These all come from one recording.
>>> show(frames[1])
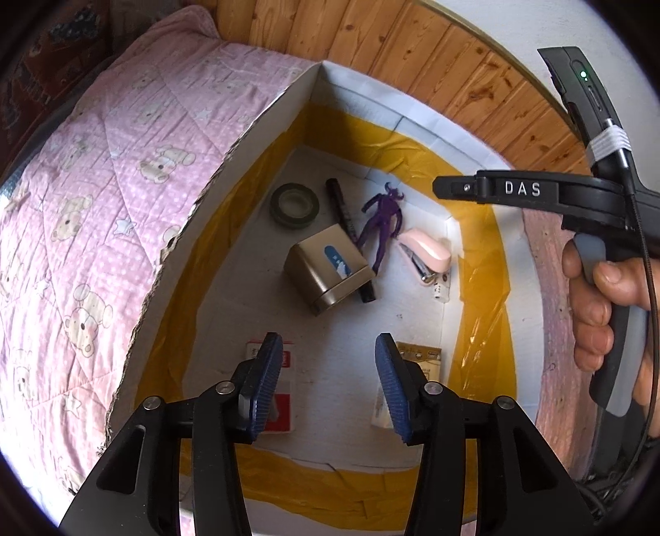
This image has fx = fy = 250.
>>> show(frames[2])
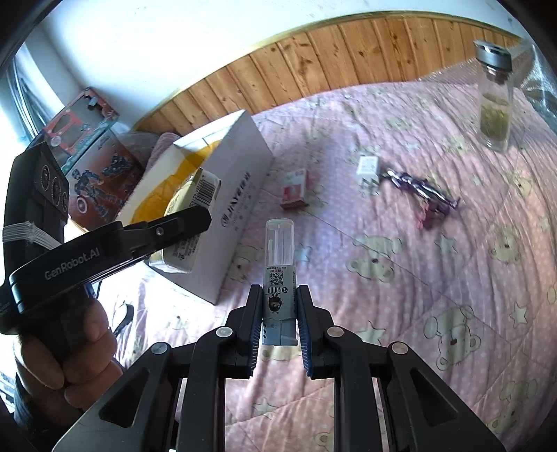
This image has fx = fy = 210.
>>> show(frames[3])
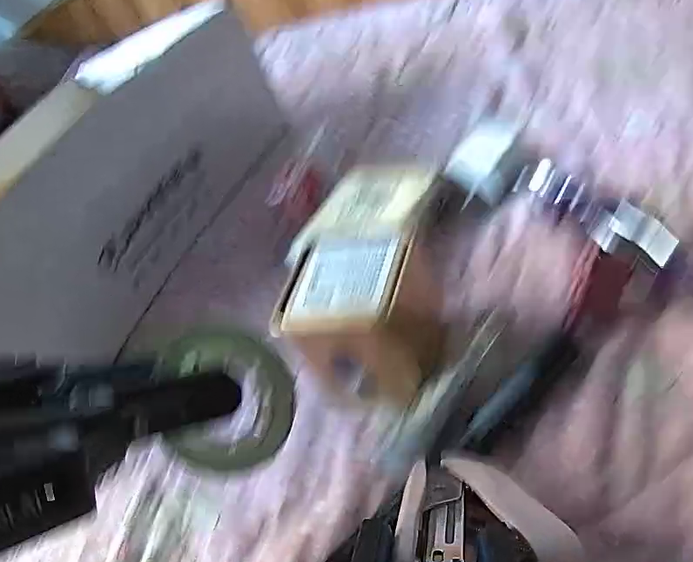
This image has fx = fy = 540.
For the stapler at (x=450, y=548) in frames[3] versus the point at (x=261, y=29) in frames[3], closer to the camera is the stapler at (x=450, y=548) in frames[3].
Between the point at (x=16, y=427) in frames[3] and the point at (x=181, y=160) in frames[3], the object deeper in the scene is the point at (x=181, y=160) in frames[3].
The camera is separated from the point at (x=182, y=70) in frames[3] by 12.9 inches.
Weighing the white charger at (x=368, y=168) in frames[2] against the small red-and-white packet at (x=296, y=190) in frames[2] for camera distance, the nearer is the white charger.
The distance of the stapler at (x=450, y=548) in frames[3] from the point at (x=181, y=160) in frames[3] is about 11.7 inches.
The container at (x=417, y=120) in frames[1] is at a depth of 7.7 inches.
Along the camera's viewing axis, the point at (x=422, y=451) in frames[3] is 6.9 inches out.
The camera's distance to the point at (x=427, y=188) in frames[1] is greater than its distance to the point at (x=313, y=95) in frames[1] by 2.7 inches.
